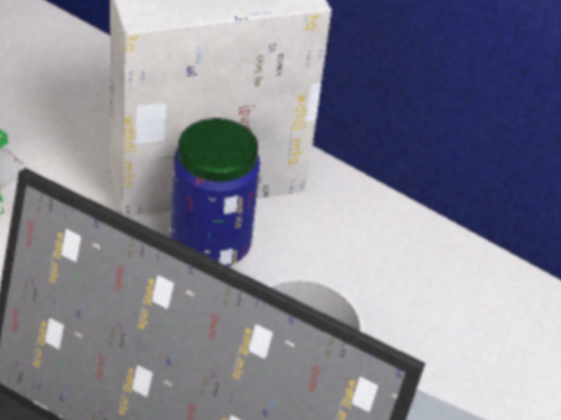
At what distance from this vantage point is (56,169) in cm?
122.8

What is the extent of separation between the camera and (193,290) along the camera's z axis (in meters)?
0.912

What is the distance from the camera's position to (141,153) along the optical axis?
1142 mm

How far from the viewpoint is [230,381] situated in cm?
92.5

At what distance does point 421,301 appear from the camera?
3.792 ft

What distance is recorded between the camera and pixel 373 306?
114.7 centimetres

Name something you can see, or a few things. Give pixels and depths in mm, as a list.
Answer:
- box (214, 72): 1100 mm

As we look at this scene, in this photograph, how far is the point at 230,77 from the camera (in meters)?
1.109

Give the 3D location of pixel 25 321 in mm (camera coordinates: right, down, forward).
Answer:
(-190, 83, 993)

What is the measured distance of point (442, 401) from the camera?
1.083 metres

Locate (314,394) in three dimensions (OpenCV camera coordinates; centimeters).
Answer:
(2.2, 12.2, 89.7)
